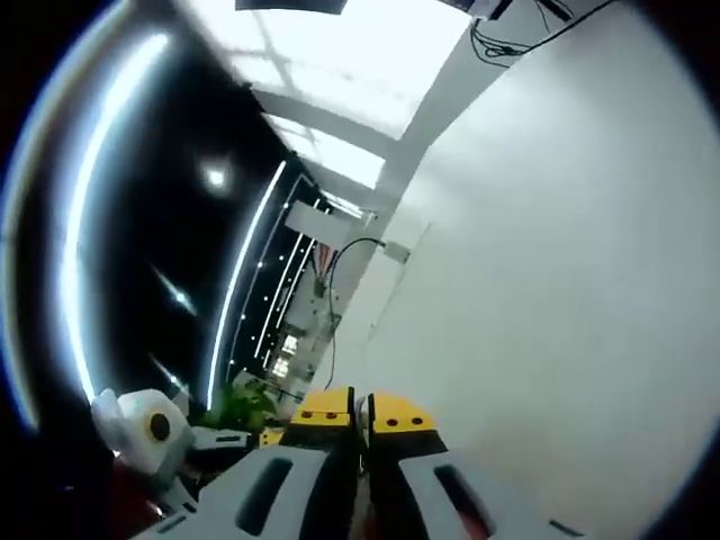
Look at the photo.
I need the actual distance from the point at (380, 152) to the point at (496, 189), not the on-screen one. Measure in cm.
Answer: 241.4
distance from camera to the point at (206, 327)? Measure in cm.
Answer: 340.9
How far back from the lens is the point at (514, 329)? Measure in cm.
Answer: 13.6
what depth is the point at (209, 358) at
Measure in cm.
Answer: 371.6
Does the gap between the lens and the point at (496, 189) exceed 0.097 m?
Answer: Yep
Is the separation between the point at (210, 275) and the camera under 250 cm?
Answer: Nope
